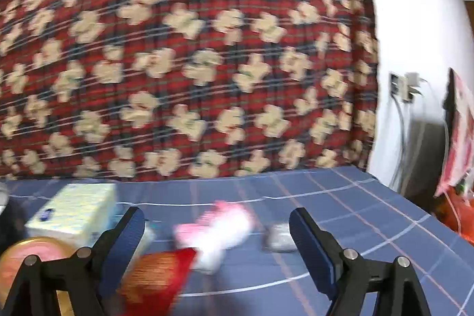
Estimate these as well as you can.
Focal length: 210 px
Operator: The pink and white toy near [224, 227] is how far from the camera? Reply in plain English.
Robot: From where the picture was taken, the pink and white toy near [224, 227] is about 22.7 centimetres away.
